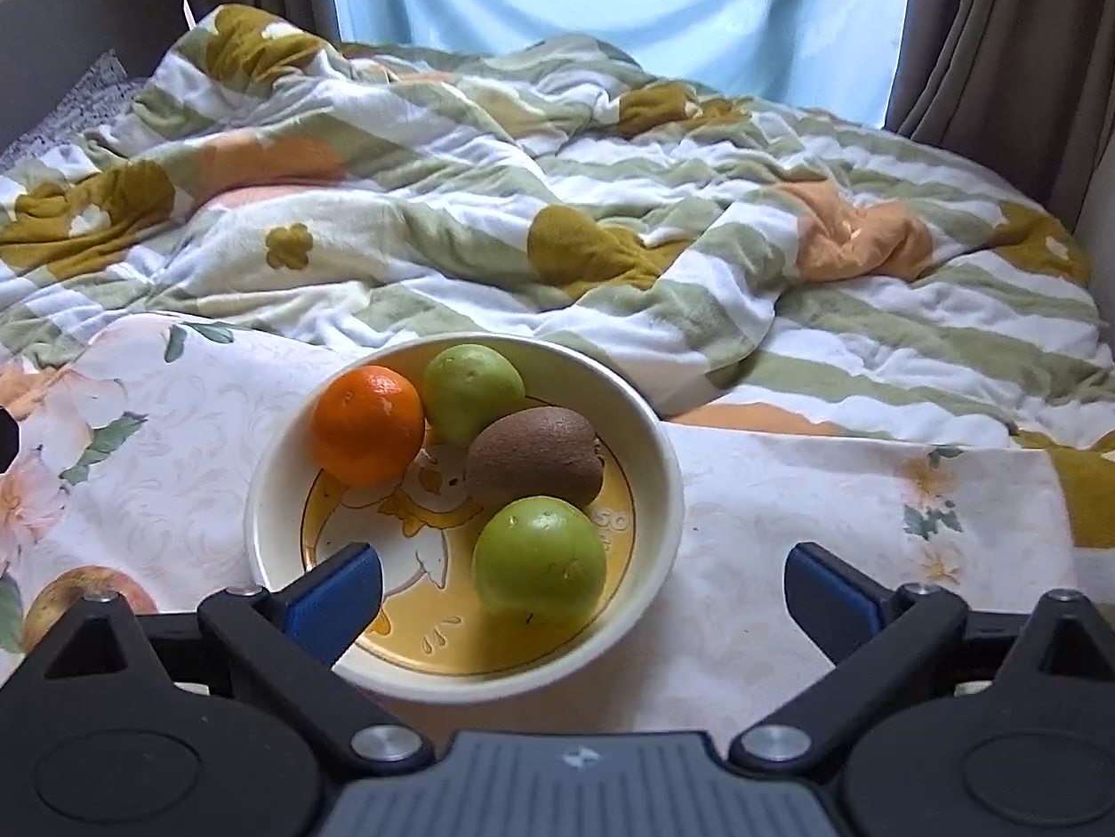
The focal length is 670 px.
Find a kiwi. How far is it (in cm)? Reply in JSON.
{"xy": [536, 454], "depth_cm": 28.1}
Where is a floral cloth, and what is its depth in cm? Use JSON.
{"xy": [792, 524], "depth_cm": 30.8}
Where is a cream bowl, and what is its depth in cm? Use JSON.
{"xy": [659, 462], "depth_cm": 29.5}
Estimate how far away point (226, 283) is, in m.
0.700
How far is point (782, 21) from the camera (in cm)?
117.6
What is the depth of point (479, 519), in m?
0.302
